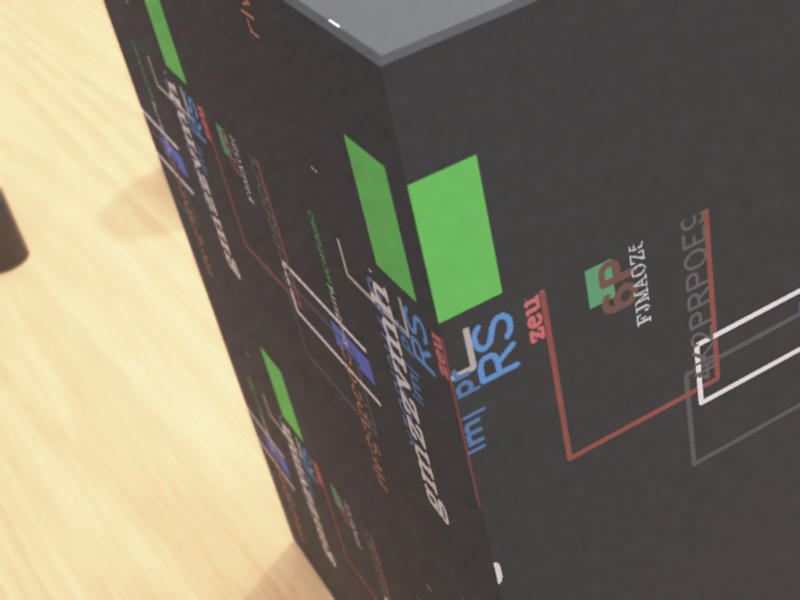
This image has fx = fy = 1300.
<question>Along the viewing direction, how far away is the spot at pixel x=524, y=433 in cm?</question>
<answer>18.5 cm</answer>
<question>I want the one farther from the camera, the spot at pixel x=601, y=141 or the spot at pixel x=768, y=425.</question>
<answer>the spot at pixel x=768, y=425</answer>
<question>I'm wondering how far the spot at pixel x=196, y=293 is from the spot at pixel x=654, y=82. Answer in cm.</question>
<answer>35.2 cm</answer>
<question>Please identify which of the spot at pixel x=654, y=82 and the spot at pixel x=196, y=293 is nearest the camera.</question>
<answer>the spot at pixel x=654, y=82</answer>
